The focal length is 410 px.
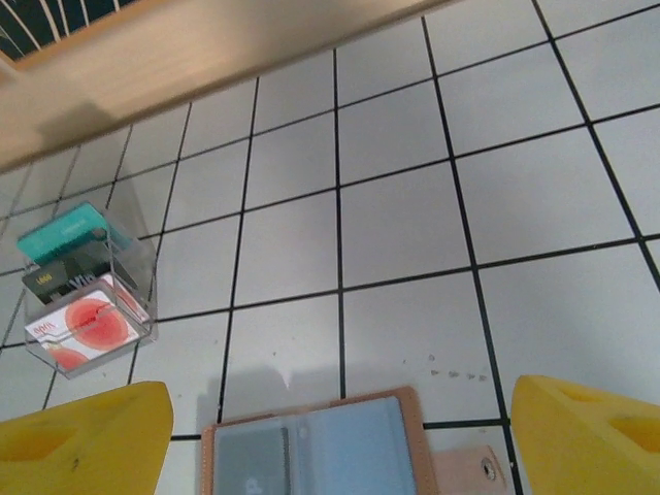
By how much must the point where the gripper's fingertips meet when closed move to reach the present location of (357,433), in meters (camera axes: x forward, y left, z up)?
(0.164, -0.015, -0.081)

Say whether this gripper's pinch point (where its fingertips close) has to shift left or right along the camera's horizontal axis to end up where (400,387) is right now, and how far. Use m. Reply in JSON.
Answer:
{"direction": "right", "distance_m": 0.044}

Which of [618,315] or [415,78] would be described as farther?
[415,78]

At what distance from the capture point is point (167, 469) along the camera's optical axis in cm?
30.2

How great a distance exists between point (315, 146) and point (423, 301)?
0.20 m

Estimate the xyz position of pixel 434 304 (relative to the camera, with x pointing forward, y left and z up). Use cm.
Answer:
(28.2, -7.3, -3.7)

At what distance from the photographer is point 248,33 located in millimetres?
485

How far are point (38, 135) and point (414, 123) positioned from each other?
59.1 cm

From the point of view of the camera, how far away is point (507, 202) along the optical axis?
29.6cm

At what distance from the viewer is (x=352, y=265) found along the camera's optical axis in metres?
0.32

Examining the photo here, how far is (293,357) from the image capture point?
1.001ft

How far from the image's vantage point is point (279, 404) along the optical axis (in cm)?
29.2

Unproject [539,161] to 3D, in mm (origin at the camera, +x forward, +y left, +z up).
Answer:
(301, -156, 67)

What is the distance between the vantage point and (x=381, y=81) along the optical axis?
406 mm

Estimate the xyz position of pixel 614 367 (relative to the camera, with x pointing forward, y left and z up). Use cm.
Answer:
(22.6, -16.0, -6.5)

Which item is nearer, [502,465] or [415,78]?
[502,465]

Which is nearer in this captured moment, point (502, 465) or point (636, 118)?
point (502, 465)

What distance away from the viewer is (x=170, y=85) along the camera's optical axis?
0.55 metres

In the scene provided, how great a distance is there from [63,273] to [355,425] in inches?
11.70

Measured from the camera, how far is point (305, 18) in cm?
46.8

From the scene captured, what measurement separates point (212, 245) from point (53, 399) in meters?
0.21

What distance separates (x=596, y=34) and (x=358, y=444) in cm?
37.0

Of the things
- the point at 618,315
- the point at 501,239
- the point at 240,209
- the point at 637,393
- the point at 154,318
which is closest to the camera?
the point at 637,393

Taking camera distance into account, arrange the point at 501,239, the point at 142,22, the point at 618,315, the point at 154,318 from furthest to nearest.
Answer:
the point at 142,22 > the point at 154,318 > the point at 501,239 > the point at 618,315

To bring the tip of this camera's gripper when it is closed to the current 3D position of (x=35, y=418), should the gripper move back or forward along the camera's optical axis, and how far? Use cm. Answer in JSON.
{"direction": "back", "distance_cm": 2.0}

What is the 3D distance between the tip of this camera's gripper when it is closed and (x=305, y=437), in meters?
0.20

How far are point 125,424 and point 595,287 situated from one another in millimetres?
266
